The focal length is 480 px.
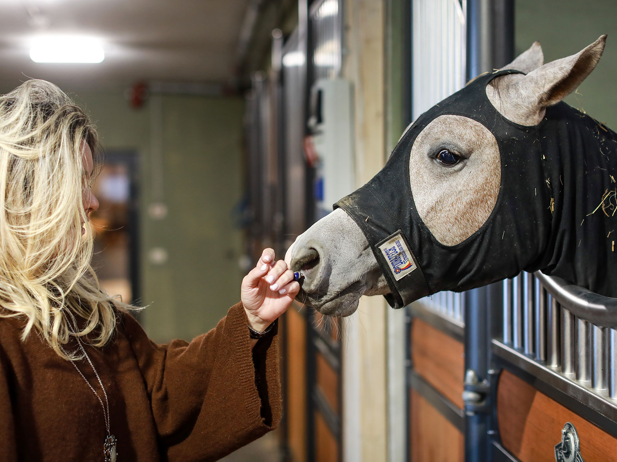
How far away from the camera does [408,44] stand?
1.44 m

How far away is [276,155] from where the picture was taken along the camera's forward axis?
127 inches

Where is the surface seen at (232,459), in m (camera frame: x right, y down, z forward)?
(-0.48, 1.43, 3.00)

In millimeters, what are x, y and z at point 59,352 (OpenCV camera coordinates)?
(-365, 179, 702)

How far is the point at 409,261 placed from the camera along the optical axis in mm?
721

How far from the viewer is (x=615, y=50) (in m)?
1.01

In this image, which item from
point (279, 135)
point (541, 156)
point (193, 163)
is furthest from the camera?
point (193, 163)

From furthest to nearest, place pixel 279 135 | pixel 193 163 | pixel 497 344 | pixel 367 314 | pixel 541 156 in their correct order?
pixel 193 163
pixel 279 135
pixel 367 314
pixel 497 344
pixel 541 156

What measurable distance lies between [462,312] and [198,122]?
4833mm

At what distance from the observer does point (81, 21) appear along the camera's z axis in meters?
3.33

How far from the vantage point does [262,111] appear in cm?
353

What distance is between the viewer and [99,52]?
11.5 feet

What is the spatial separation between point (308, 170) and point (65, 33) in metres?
2.75

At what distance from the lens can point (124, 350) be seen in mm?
864

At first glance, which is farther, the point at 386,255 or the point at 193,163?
the point at 193,163

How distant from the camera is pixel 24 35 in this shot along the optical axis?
3568 mm

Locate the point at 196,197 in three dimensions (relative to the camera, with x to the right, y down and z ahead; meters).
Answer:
(-1.31, -0.40, 5.61)

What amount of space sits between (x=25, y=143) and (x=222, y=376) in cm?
49

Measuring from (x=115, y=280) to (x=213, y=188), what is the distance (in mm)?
2661

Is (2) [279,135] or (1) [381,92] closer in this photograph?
(1) [381,92]

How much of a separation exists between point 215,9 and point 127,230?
11.1ft

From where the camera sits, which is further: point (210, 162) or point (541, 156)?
point (210, 162)

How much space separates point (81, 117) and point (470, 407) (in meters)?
0.92
